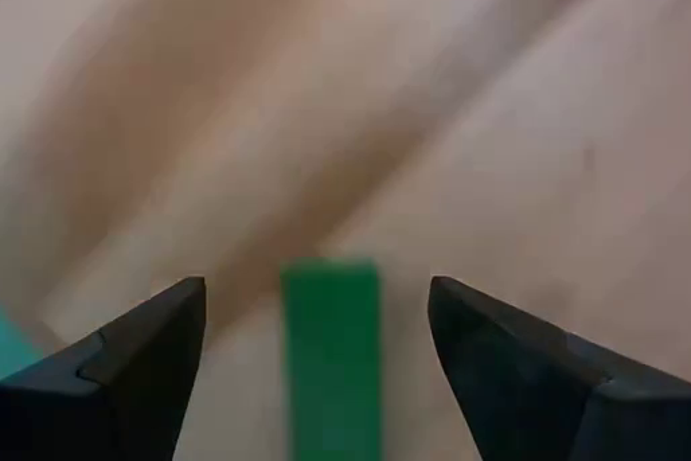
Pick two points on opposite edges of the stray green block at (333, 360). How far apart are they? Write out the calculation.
Physical span ≈ 2.8 cm
Edges: (287, 361), (380, 359)
Span in the image = √((380 − 287)² + (361 − 359)²) = 93 px
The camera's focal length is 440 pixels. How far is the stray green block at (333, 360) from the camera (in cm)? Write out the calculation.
Depth = focal length × physical span ÷ span in the image = 440 × 2.8 ÷ 93 = 13.2 cm
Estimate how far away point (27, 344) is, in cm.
14.0
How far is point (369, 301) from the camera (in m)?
0.126
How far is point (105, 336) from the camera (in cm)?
7.2
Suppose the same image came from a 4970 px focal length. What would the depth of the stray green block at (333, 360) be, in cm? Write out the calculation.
Depth = focal length × physical span ÷ span in the image = 4970 × 2.8 ÷ 93 = 149.6 cm
